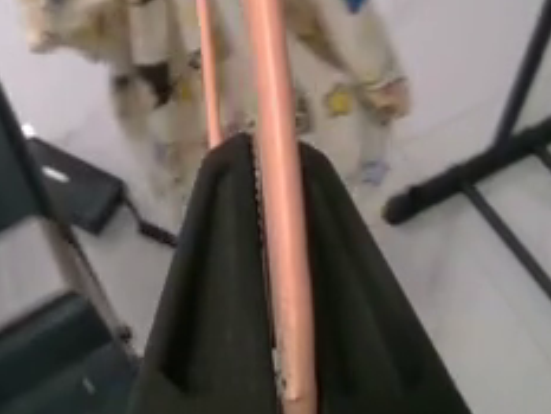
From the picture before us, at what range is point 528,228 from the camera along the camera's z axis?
124.0cm

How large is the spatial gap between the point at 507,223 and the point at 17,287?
3.183 feet

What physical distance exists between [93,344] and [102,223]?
2.764 feet

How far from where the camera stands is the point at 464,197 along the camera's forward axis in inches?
49.89

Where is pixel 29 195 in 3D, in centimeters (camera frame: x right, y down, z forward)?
(-14.7, -0.7, 44.2)

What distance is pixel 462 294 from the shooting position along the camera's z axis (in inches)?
47.08

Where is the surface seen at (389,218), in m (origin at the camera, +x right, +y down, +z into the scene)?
(0.176, 0.017, 1.246)

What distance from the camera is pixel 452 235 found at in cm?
124.1

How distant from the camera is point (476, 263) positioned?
1.22 meters

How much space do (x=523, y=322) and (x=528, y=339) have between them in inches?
0.99

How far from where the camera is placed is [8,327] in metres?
0.41

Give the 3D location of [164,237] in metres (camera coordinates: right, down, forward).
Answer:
(-0.183, 0.049, 1.232)

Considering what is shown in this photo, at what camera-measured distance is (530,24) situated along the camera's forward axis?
1427 mm

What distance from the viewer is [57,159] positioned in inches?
49.82

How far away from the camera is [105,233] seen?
1.25 meters
